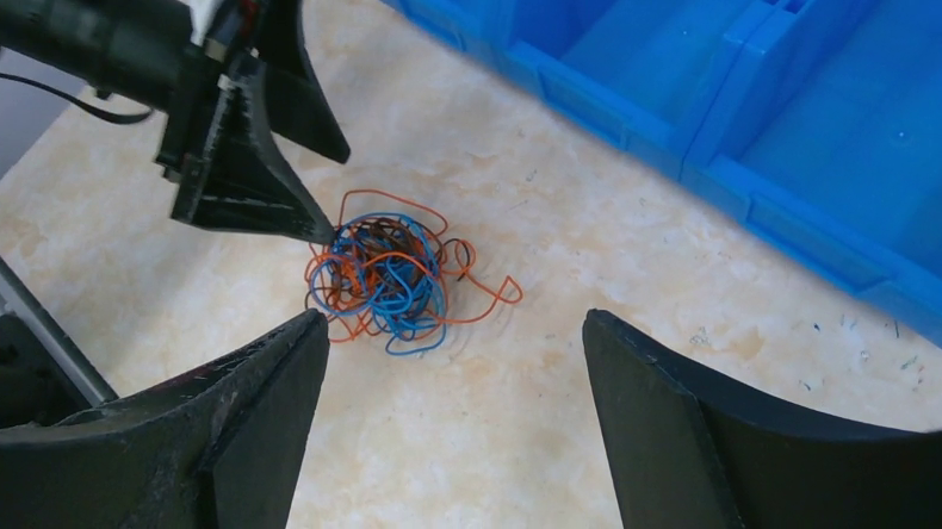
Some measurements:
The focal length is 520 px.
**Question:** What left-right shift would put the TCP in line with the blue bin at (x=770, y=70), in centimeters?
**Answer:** 15.4 centimeters to the right to line up with the blue bin at (x=770, y=70).

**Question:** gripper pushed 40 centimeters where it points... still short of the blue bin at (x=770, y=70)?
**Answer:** nope

